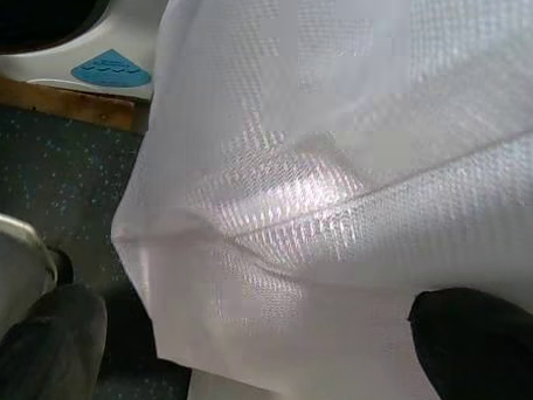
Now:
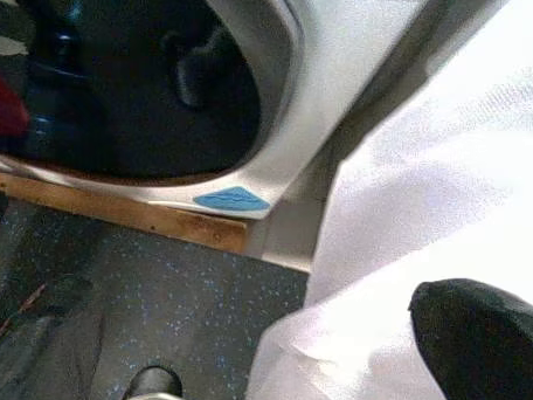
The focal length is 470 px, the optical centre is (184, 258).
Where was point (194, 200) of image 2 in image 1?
[72, 74]
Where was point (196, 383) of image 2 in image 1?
[86, 261]
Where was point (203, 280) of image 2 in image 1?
[87, 157]
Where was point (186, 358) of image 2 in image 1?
[74, 237]
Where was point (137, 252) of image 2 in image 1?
[14, 130]
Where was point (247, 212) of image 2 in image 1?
[132, 88]
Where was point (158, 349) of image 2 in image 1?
[44, 230]
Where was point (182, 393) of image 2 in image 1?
[73, 271]
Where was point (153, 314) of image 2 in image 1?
[37, 195]
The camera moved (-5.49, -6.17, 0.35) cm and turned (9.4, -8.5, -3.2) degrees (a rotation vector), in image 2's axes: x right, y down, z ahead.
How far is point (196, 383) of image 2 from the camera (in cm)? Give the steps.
Same point in image 1: (86, 261)
Lens distortion: small
Corrected for the turn = (86, 261) rotated by (-9.4, 8.5, 3.2) degrees = (154, 335)
Parallax in y = 335 - 383 = -48 px
Pixels from centre = 335 - 258 = 77 px
Depth = (focal length * move down - pixels from centre * move ahead) / parallax = (470 * (-6.17) - 77 * 0.35) / (-48) = (-2899.9 - 26.95) / (-48) = -2926.85 / (-48) = 61.0 cm
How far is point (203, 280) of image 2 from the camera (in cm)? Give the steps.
Same point in image 1: (87, 157)
Lens distortion: small
Corrected for the turn = (87, 157) rotated by (-9.4, 8.5, 3.2) degrees = (163, 234)
Parallax in y = 234 - 280 = -46 px
Pixels from centre = 234 - 258 = -24 px
Depth = (focal length * move down - pixels from centre * move ahead) / parallax = (470 * (-6.17) - (-24) * 0.35) / (-46) = (-2899.9 - (-8.4)) / (-46) = -2891.5 / (-46) = 62.9 cm
